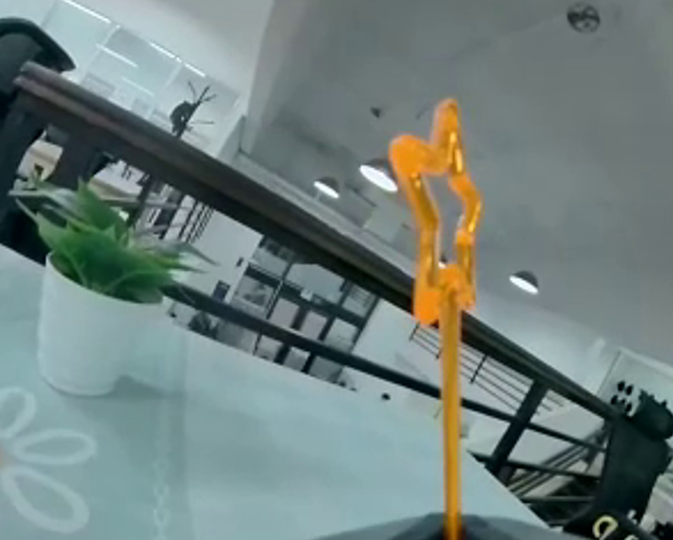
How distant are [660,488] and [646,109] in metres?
3.053

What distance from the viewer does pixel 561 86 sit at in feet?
8.869

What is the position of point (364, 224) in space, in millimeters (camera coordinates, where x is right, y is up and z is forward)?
(531, 927, 7150)

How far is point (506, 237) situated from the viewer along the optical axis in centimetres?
612.2

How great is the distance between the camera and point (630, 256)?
412.8cm

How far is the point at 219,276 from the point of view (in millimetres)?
6629

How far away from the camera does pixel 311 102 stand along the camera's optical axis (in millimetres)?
5912

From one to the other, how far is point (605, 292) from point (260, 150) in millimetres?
6540

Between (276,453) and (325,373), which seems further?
(325,373)

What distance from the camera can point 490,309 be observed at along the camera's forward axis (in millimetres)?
6159

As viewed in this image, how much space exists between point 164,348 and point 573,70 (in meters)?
3.521

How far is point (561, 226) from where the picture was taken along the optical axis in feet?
15.877

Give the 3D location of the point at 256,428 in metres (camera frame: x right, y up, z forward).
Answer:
(-0.098, -0.173, 0.379)

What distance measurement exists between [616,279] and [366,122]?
490.9 cm

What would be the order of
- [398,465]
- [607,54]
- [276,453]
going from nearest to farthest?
[276,453], [398,465], [607,54]

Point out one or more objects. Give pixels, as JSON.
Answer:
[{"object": "stick", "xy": [449, 446]}]

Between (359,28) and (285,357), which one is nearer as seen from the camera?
(359,28)

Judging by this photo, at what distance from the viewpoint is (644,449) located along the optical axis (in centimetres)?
97.9
